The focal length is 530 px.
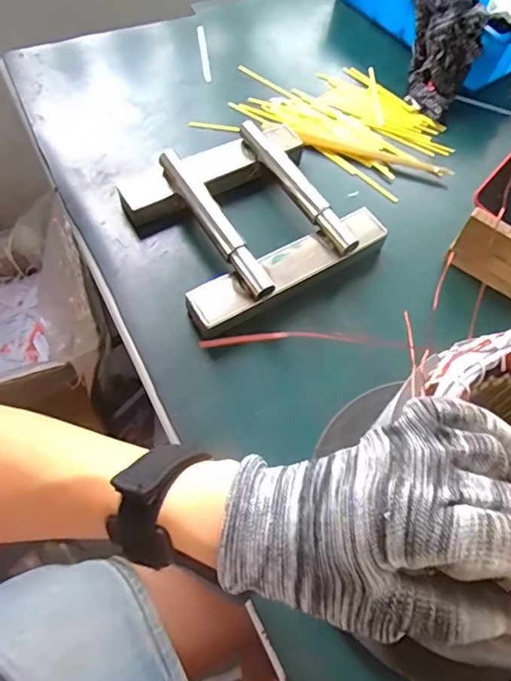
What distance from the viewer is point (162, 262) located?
0.490m

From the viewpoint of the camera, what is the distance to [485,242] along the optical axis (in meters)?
0.461

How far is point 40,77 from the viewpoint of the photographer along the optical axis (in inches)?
22.20

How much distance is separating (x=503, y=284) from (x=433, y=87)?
0.960 ft

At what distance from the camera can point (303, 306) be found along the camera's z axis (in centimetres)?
47.6

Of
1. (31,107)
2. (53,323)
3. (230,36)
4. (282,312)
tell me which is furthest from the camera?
(53,323)

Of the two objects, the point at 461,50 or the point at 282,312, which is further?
the point at 461,50

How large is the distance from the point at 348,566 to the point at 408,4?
2.264 feet

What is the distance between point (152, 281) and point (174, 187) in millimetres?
91

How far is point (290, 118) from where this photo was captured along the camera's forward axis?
583 mm

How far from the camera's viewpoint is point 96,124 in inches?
21.27

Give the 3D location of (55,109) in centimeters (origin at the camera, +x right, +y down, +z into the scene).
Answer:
(-21.8, -25.3, 55.5)

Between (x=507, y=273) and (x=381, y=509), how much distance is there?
0.342m

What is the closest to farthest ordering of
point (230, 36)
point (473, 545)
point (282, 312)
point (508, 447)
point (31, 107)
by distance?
point (473, 545)
point (508, 447)
point (282, 312)
point (31, 107)
point (230, 36)

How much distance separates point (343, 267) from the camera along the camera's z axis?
49.3 cm

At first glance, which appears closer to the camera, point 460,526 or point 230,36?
point 460,526

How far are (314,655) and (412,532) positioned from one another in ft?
0.676

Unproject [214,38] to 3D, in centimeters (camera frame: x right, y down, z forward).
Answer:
(-6.3, -45.9, 75.0)

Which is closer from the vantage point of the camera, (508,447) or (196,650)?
(508,447)

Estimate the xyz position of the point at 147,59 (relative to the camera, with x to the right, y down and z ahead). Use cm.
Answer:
(-13.2, -34.6, 61.2)

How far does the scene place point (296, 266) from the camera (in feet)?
1.537

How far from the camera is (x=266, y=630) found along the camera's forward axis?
1.201ft

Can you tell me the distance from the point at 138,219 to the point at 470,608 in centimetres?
39.5
